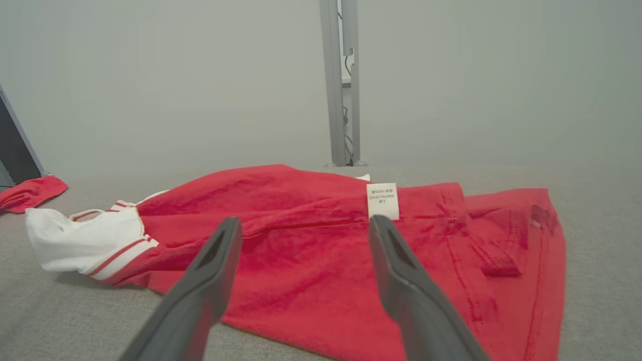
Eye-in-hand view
Question: How far off is the point at column 532, row 57 from whoever took this picture?
Answer: 639 millimeters

Question: Tell me if the point at column 375, row 72 is nearer to the camera than 1000 millimeters. Yes or no?
Answer: yes

Question: Which one's nearer, the point at column 355, row 125 or the point at column 141, row 307?
Answer: the point at column 141, row 307

Question: What depth does the camera see the point at column 36, row 331 at?
Answer: 222 millimeters

Question: Judging by depth only, is the point at column 516, row 350 nearer to the viewer than the point at column 53, row 170? Yes or no?
Answer: yes

Question: Not the pixel distance, the real one: how far is the point at column 375, row 72 from the point at column 355, row 125?
Answer: 127 millimeters

